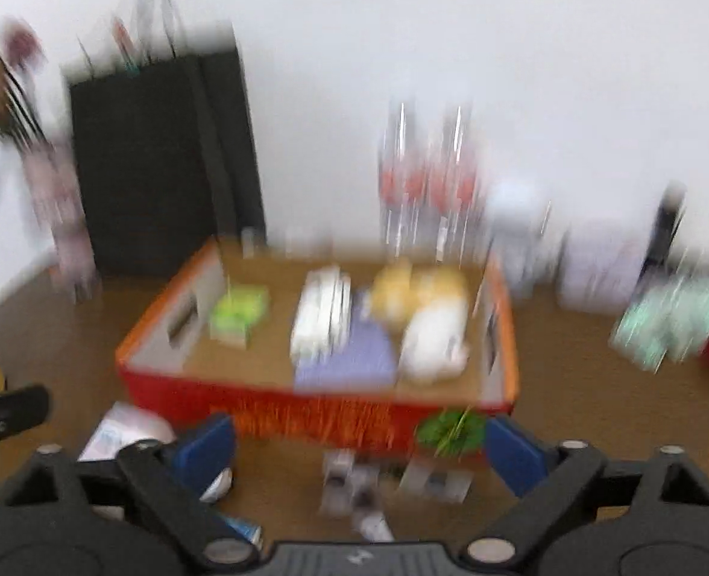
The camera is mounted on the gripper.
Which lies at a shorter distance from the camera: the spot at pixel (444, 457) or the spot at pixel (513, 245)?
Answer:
spot at pixel (444, 457)
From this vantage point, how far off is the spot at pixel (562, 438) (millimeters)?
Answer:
337
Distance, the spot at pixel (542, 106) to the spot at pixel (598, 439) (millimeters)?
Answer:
385
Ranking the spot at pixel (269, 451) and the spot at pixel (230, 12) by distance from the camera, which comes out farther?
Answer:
spot at pixel (230, 12)
